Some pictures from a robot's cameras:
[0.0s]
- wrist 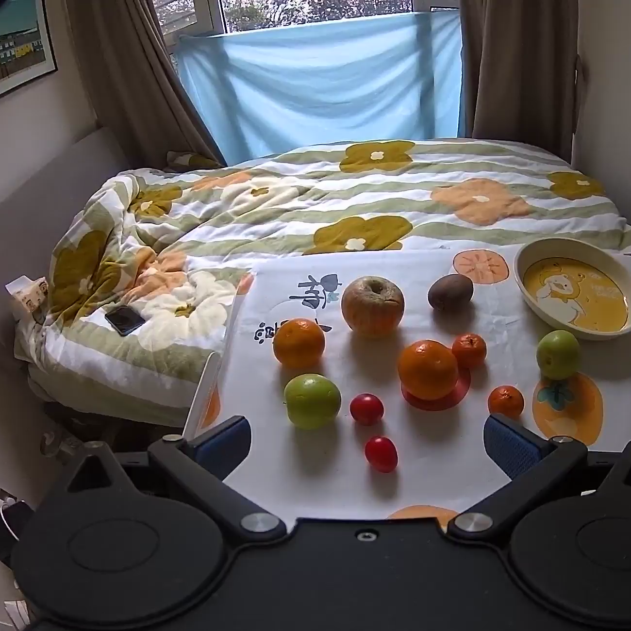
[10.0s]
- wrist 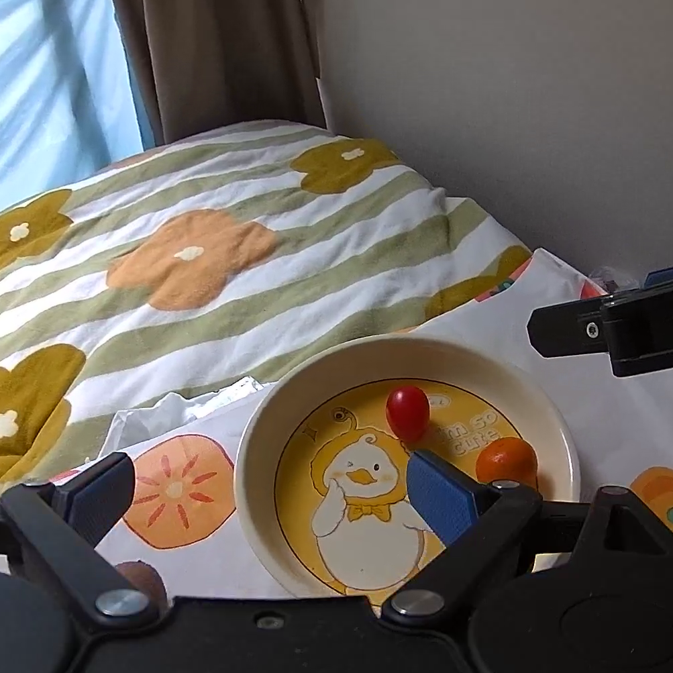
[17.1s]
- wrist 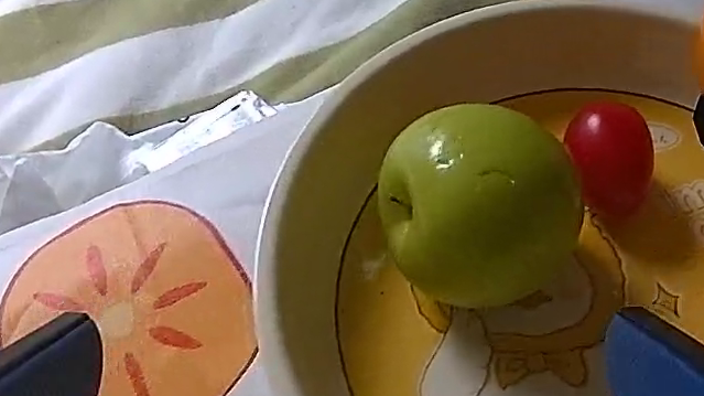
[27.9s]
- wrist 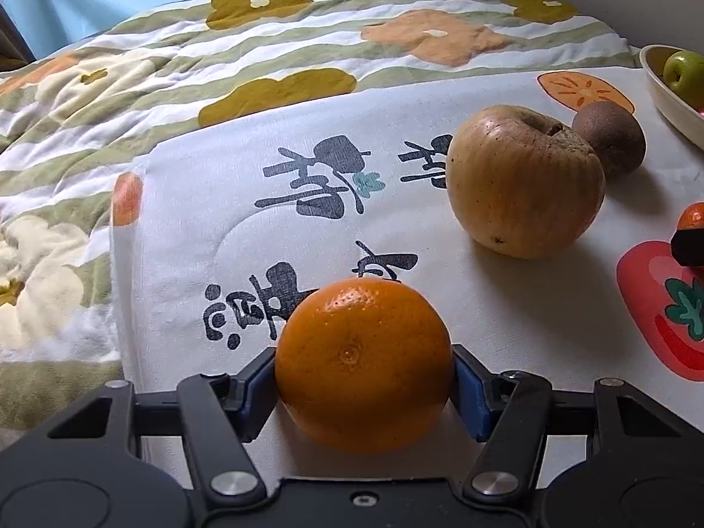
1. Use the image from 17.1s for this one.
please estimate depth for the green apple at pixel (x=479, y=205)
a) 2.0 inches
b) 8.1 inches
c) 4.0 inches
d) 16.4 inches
b
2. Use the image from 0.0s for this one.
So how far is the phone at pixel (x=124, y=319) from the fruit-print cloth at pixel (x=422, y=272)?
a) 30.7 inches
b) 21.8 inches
a
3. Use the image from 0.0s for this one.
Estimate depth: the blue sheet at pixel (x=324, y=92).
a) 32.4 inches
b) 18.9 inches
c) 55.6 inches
c
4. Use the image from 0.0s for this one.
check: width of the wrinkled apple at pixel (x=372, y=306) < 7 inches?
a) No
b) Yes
b
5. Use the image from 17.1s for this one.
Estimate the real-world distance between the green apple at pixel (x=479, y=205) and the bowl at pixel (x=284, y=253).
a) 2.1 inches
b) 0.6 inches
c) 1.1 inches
a
